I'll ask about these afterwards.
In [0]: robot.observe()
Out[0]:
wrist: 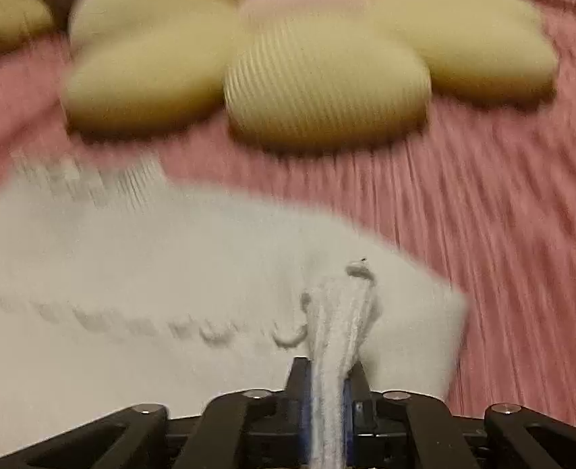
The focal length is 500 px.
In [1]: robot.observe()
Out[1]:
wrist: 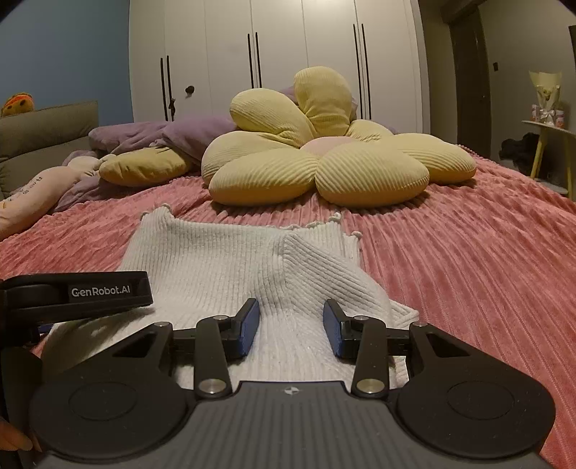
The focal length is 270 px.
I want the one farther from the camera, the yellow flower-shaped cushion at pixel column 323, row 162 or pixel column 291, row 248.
The yellow flower-shaped cushion at pixel column 323, row 162.
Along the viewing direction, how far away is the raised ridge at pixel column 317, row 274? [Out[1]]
About 14.8 cm.
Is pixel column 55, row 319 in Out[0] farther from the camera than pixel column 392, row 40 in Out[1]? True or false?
False.
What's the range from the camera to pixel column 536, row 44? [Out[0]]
About 37.5 cm.
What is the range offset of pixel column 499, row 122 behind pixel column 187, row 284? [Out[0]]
About 10.8 cm.
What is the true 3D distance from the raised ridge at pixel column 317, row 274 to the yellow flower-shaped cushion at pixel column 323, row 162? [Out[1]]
About 24.8 cm.
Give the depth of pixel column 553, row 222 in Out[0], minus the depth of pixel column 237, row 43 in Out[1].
-138.9 cm.
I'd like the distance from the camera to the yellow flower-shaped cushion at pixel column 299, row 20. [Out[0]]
About 38.9 cm.
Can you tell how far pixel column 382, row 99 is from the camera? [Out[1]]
About 171.3 cm.
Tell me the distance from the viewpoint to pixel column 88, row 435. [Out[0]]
About 7.9 cm.
